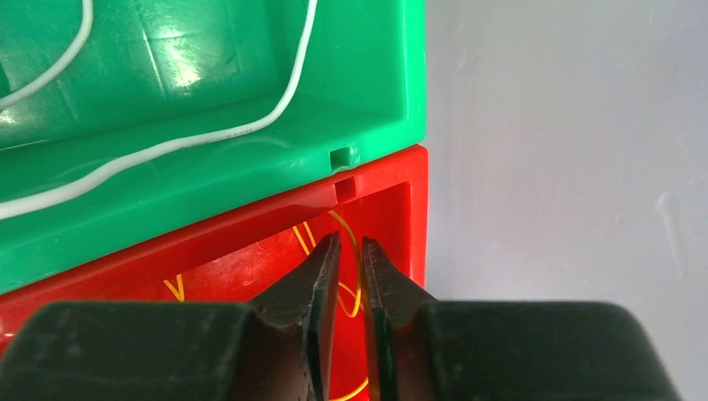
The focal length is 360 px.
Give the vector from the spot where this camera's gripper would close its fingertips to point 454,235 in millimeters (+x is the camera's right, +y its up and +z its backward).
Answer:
(80, -9, -131)

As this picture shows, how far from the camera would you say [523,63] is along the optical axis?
0.598 feet

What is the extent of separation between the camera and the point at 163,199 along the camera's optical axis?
8.2 cm

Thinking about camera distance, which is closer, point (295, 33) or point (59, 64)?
point (59, 64)

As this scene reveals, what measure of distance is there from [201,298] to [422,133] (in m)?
0.135

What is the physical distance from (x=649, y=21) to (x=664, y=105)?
0.108 feet

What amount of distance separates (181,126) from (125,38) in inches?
1.41

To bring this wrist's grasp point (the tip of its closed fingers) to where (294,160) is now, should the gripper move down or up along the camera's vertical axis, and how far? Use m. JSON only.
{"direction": "up", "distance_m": 0.028}

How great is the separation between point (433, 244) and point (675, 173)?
0.585 ft

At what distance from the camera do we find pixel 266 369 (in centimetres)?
4.8

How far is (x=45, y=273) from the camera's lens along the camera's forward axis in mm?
73

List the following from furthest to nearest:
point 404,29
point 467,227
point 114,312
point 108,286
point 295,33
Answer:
point 467,227, point 295,33, point 404,29, point 108,286, point 114,312

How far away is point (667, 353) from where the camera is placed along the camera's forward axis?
177mm

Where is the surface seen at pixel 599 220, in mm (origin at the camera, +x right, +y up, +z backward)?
(124, -10, -182)

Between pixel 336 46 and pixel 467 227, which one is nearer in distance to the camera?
pixel 336 46

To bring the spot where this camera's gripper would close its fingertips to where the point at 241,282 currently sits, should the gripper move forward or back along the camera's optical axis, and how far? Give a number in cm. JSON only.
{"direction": "forward", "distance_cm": 3.9}

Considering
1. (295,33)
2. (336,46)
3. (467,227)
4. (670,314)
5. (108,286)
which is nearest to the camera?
(108,286)

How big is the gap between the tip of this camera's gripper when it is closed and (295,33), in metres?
0.090

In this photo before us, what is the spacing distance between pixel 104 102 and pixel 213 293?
9.9cm

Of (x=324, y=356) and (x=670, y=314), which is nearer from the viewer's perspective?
(x=324, y=356)

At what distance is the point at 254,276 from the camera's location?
192 millimetres

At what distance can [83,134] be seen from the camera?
0.423ft

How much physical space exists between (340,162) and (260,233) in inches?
1.20

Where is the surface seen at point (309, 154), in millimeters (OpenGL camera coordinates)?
(-13, 13, -99)

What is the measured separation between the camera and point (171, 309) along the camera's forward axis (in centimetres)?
3.4

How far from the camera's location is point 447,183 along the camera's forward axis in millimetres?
266

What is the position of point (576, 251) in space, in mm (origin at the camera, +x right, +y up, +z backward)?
(122, -27, -199)
